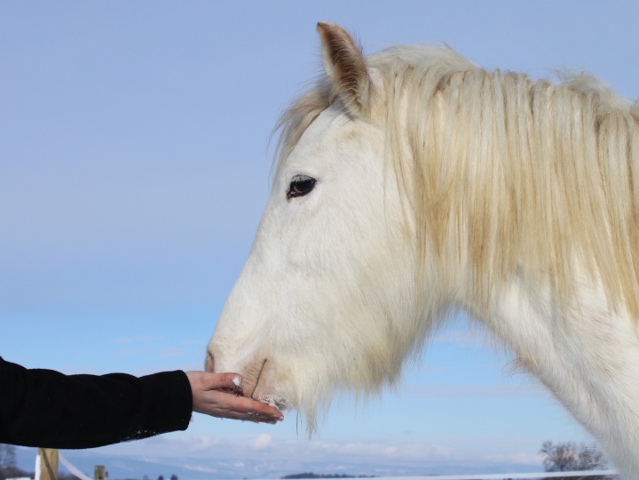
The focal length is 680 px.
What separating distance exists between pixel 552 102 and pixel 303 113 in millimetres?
851

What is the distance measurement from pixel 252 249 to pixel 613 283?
3.56ft

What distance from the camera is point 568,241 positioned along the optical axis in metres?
1.70

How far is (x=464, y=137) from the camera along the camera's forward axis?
1.86 m

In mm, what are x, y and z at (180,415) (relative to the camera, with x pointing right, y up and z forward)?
(-435, -549, 2113)

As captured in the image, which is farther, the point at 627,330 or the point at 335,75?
the point at 335,75

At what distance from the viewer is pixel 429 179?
6.19ft

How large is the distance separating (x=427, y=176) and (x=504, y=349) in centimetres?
55

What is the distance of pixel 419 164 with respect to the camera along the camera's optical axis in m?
1.90

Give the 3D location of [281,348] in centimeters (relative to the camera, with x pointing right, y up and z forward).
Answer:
(-12, -33, 210)

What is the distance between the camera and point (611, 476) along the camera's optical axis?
2.21 metres

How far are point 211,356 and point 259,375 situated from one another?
0.57 feet

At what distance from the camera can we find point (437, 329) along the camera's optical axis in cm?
218

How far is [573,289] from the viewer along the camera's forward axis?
1.68 metres

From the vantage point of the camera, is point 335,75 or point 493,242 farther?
point 335,75

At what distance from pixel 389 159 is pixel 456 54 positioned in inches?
20.0

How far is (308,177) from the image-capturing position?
6.73 feet

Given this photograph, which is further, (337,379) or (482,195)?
(337,379)

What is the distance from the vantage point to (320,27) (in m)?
2.05

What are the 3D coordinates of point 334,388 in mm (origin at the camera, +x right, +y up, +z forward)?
(48, -488, 2223)

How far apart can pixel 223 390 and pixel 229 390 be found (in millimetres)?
20
